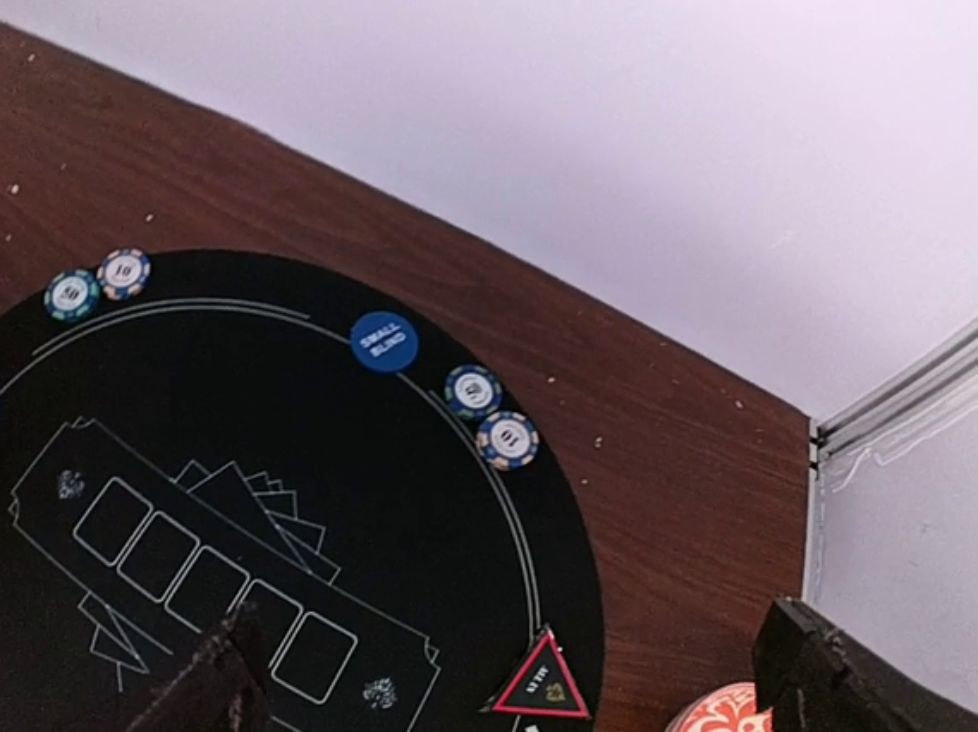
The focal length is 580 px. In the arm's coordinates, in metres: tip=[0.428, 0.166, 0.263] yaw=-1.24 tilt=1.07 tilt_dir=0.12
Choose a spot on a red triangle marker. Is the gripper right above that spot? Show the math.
Red triangle marker: pixel (540, 688)
Spot straight below the gripper: (365, 679)
Offset right in the image ≈ 0.103 m
Offset up in the image ≈ -0.003 m
Image right, in the arm's axes = (cos(yaw), sin(yaw)) = (cos(-1.24), sin(-1.24)) = (0.325, -0.946)
Image up, in the arm's axes = (-sin(yaw), cos(yaw)) = (0.946, 0.325)
Move = offset right × image right + offset up × image up = 0.103 × (0.325, -0.946) + (-0.003) × (0.946, 0.325) = (0.031, -0.098) m
Goal = tip + move = (0.428, 0.166) + (0.031, -0.098) = (0.459, 0.068) m
Length of the move = √(0.031² + (-0.098)²) = 0.103 m
Lined up (within 0.02 m)? 0.103 ≥ 0.02, so no
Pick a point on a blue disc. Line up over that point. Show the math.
Blue disc: pixel (384, 339)
Spot straight below the gripper: (365, 679)
Offset right in the image ≈ -0.007 m, after correcting for the viewing angle (in raw pixels, the point is right of the landing spot)
Offset up in the image ≈ 0.226 m
Image right, in the arm's axes = (cos(yaw), sin(yaw)) = (cos(-1.24), sin(-1.24)) = (0.325, -0.946)
Image up, in the arm's axes = (-sin(yaw), cos(yaw)) = (0.946, 0.325)
Move = offset right × image right + offset up × image up = -0.007 × (0.325, -0.946) + 0.226 × (0.946, 0.325) = (0.212, 0.080) m
Goal = tip + move = (0.428, 0.166) + (0.212, 0.080) = (0.640, 0.246) m
Length of the move = √(0.212² + 0.080²) = 0.227 m
Lined up before the move (within 0.02 m)? 0.227 ≥ 0.02, so no
